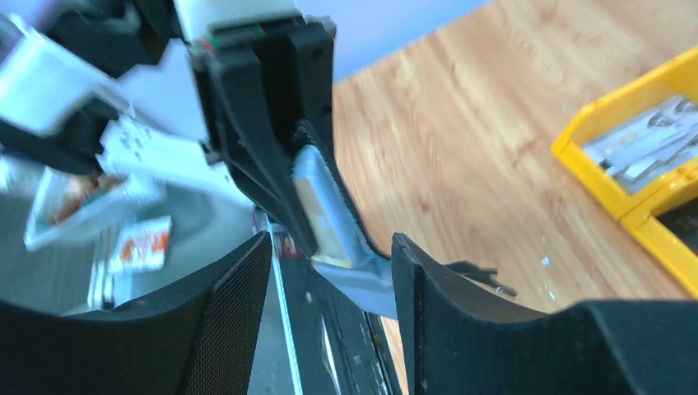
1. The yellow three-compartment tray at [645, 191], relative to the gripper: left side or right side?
right
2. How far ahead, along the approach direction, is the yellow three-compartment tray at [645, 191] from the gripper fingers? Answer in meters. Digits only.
0.16
